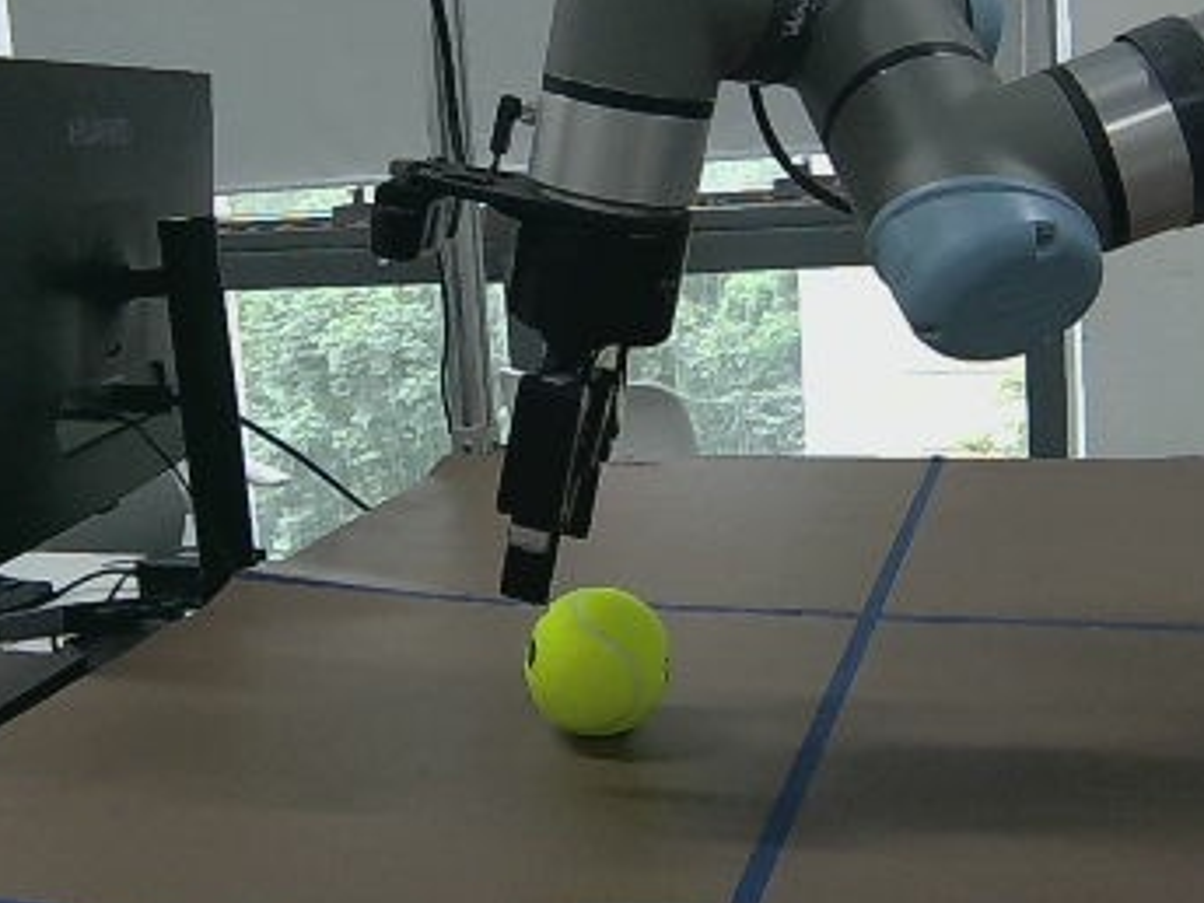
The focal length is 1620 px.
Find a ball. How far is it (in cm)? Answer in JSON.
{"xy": [596, 670], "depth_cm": 72.7}
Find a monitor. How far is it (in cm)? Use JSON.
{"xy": [43, 236], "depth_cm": 106.8}
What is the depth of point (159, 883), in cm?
63.2
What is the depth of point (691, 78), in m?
0.645
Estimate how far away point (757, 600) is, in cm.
93.5
